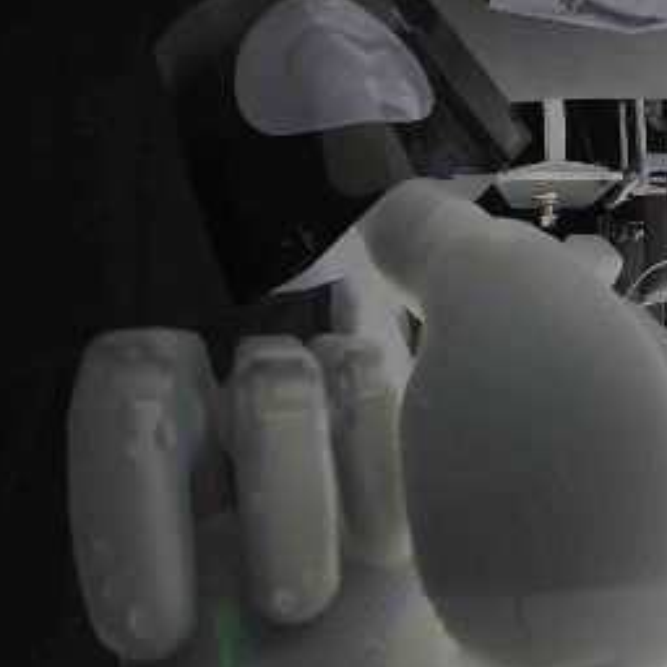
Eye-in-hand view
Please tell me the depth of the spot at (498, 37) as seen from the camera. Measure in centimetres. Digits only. 34.3
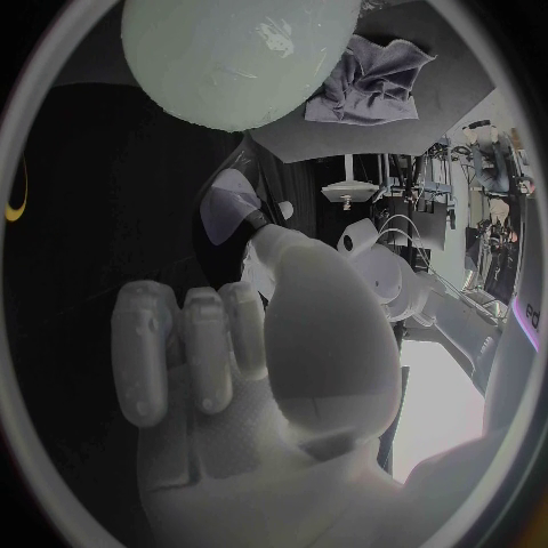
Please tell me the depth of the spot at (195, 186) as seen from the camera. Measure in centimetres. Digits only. 59.8
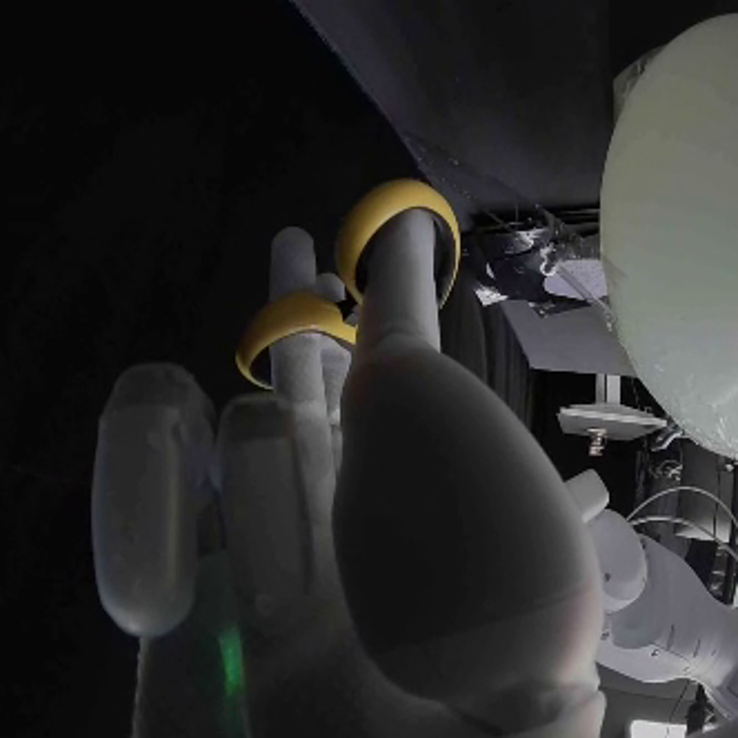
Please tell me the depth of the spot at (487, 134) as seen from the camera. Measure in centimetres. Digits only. 17.7
